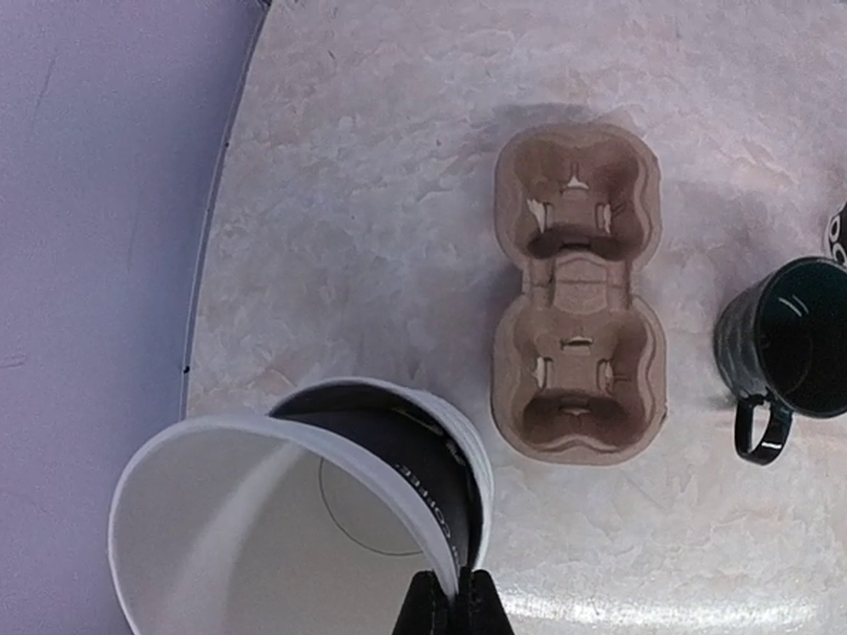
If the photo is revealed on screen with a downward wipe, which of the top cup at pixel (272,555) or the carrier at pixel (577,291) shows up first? The carrier
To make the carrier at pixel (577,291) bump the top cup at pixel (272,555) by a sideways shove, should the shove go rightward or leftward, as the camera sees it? Leftward
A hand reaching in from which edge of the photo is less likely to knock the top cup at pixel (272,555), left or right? Right
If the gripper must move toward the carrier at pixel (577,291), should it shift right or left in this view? Right
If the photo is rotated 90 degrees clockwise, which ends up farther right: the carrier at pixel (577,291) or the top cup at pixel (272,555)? The carrier
